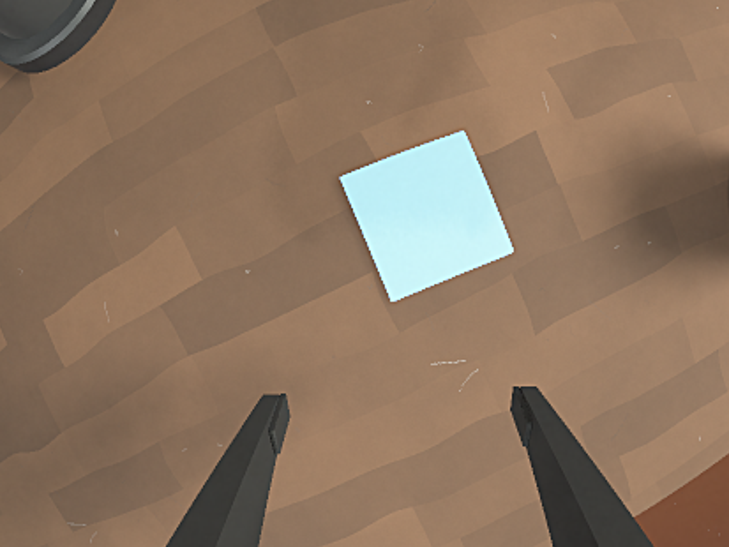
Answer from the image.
The depth at the point at (585, 258) is 21 centimeters.
The tile at (426, 214) appears at a camera distance of 21 centimeters.
The 3D distance between the point at (583, 194) and the tile at (426, 214) comes to 8 centimeters.
In this image, the depth of the point at (371, 256) is roughly 21 centimeters.
The distance between the lens and the point at (175, 367) is 21 centimeters.
From the viewpoint of this photo, the point at (191, 62) is 21 centimeters away.
The point at (281, 260) sits 21 centimeters from the camera.
